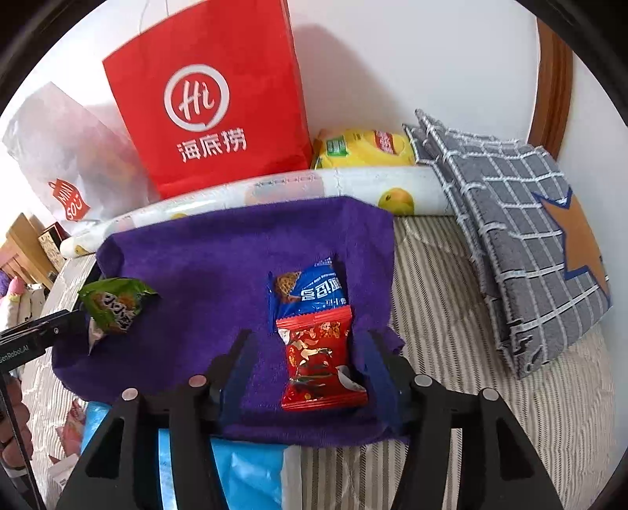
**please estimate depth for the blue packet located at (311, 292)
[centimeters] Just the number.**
18.5

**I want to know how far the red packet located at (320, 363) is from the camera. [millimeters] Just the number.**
141

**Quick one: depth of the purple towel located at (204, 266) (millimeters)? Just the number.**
239

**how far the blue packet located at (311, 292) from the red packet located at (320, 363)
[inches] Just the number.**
2.4

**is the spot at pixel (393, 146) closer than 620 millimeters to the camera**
Yes

